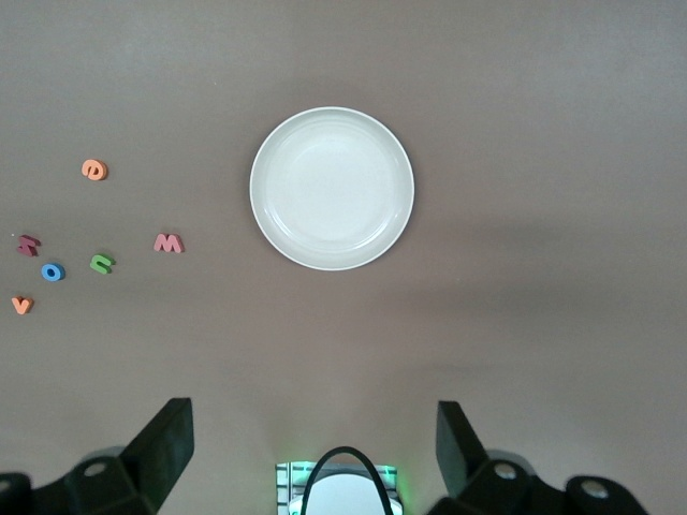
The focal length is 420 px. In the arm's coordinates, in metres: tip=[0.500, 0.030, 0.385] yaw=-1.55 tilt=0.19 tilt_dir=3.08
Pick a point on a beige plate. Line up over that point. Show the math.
Beige plate: pixel (331, 188)
Going straight down, the gripper lands at: (338, 215)
Offset right in the image ≈ -0.009 m
Offset up in the image ≈ 0.035 m
Image right, in the arm's axes = (cos(yaw), sin(yaw)) = (cos(-1.55), sin(-1.55)) = (0.021, -1.000)
Image up, in the arm's axes = (-sin(yaw), cos(yaw)) = (1.000, 0.021)
Move = offset right × image right + offset up × image up = -0.009 × (0.021, -1.000) + 0.035 × (1.000, 0.021) = (0.035, 0.010) m
Target = tip + move = (0.500, 0.030) + (0.035, 0.010) = (0.535, 0.040) m
Distance to move = √(0.035² + 0.010²) = 0.036 m
Lined up before the move (within 0.02 m)? 0.036 ≥ 0.02, so no
